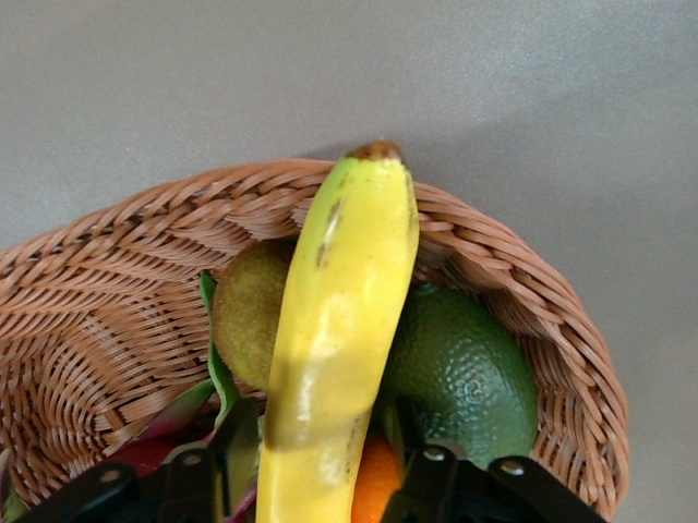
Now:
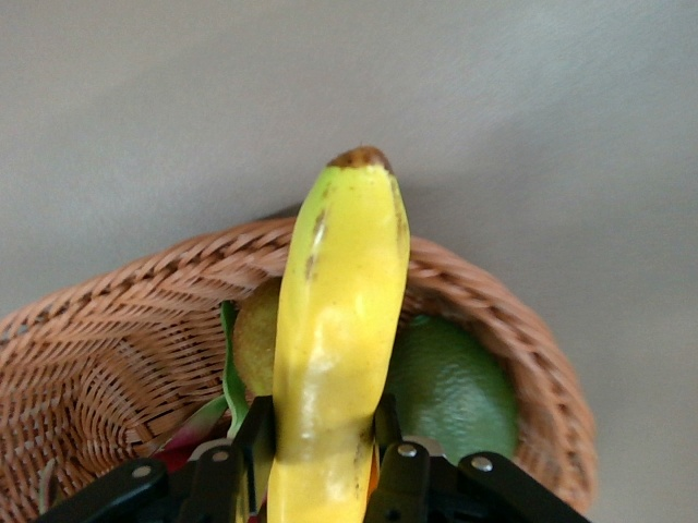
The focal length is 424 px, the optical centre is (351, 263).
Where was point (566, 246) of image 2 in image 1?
[591, 211]
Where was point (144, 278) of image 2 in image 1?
[102, 234]
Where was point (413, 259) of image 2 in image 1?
[423, 211]
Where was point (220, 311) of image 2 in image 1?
[199, 282]
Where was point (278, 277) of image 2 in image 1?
[262, 239]
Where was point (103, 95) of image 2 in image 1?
[63, 30]
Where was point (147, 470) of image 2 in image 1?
on the gripper
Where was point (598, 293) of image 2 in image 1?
[625, 266]
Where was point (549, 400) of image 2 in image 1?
[577, 381]
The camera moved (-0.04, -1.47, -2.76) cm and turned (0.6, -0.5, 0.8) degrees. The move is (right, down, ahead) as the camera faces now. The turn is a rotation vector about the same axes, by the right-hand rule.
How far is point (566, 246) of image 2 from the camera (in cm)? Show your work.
Same point in image 1: (591, 211)
Lens distortion: small
Without the rotation = (591, 211) rotated by (-0.6, 0.5, -0.8) degrees = (595, 212)
Parallax in y = 212 − 246 = -34 px
Pixels from centre = 212 − 263 = -51 px
Depth = (focal length × move down − pixels from centre × move ahead) / parallax = (424 × (-1.47) − (-51) × (-2.76)) / (-34) = (-623.28 − 140.76) / (-34) = -764.04 / (-34) = 22.5 cm
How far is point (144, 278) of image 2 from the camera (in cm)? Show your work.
Same point in image 1: (102, 234)
Lens distortion: small
Without the rotation = (102, 234) rotated by (-0.6, 0.5, -0.8) degrees = (107, 242)
Parallax in x = 107 − 144 = -37 px
Pixels from centre = 107 − 351 = -244 px
Depth = (focal length × move right − pixels from centre × move ahead) / parallax = (424 × (-0.04) − (-244) × (-2.76)) / (-37) = (-16.96 − 673.44) / (-37) = -690.4 / (-37) = 18.7 cm
